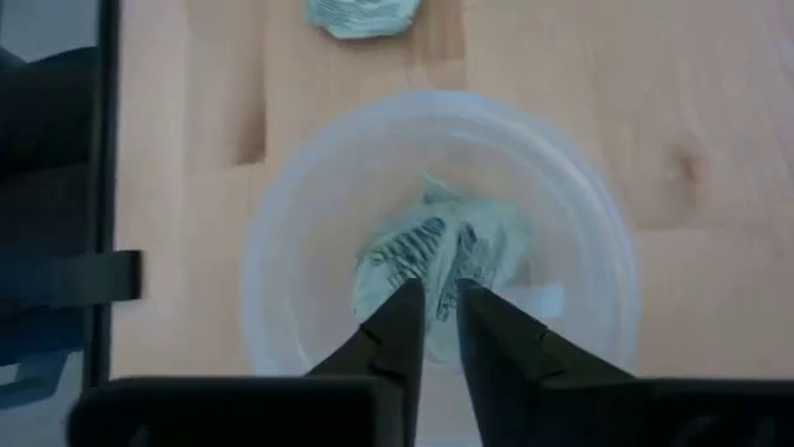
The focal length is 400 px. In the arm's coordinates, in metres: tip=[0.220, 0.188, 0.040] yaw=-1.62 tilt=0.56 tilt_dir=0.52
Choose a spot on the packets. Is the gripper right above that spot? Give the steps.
Packets: pixel (434, 250)
Spot straight below the gripper: (466, 286)
Error right in the picture ≈ -0.008 m
Error up in the picture ≈ 0.014 m
Picture right, in the arm's axes = (cos(yaw), sin(yaw)) = (cos(-1.62), sin(-1.62)) = (-0.049, -0.999)
Picture up, in the arm's axes = (-sin(yaw), cos(yaw)) = (0.999, -0.049)
Move = error right * picture right + error up * picture up = -0.008 * (-0.049, -0.999) + 0.014 * (0.999, -0.049) = (0.014, 0.007) m
New position = tip + move = (0.220, 0.188) + (0.014, 0.007) = (0.234, 0.195) m
Length of the move = sqrt(0.014^2 + 0.007^2) = 0.016 m
Lined up (within 0.02 m)? 0.016 < 0.02, so yes
